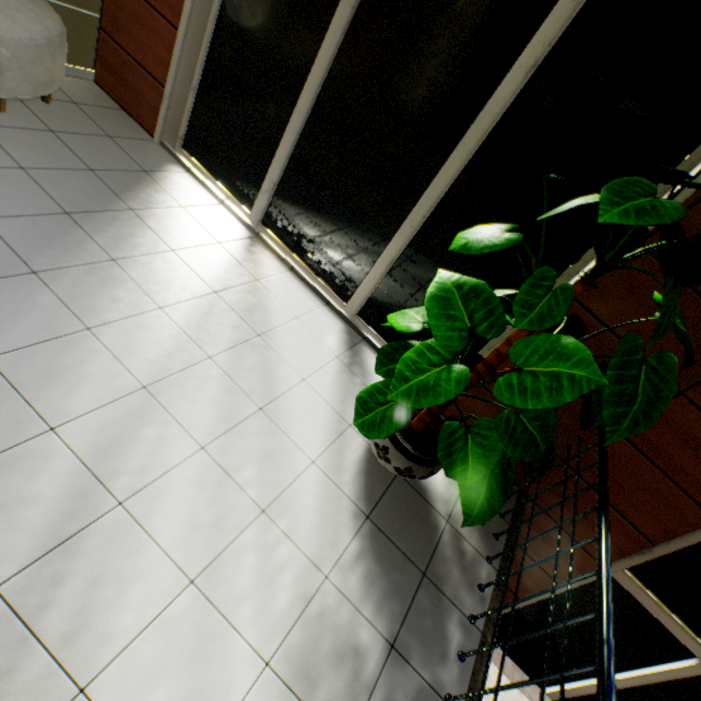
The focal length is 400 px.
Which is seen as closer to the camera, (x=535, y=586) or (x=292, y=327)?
(x=292, y=327)

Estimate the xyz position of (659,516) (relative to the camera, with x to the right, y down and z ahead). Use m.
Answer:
(2.47, 1.33, 3.10)

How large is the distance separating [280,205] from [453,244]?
2539mm

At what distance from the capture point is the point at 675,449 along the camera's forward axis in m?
2.90

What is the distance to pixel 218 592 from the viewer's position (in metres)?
1.86

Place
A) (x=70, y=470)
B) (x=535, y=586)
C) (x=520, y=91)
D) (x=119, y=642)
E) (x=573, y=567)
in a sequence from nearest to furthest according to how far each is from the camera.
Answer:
(x=119, y=642), (x=70, y=470), (x=520, y=91), (x=573, y=567), (x=535, y=586)

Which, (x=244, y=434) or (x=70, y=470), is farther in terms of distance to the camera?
(x=244, y=434)

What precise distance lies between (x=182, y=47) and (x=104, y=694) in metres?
4.68

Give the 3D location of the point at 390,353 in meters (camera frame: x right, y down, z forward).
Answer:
(0.26, 0.02, 2.58)

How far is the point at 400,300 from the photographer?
3.80 m

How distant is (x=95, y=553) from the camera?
5.68 ft

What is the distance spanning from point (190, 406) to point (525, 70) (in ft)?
10.0

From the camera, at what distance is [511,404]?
1654mm

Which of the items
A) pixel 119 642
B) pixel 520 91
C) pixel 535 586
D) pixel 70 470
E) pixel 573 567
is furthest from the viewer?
pixel 535 586

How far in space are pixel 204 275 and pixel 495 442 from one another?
2566 mm

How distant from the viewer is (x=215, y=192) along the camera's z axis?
13.9 ft

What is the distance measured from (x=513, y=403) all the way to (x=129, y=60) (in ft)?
16.0

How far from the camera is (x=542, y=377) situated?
1.65 m

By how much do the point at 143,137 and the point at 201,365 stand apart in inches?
117

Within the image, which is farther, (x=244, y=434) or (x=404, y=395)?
(x=244, y=434)

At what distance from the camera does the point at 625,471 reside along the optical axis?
312 centimetres

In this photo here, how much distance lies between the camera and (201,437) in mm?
2360

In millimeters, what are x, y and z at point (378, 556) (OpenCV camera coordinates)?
(177, 1266, 2419)
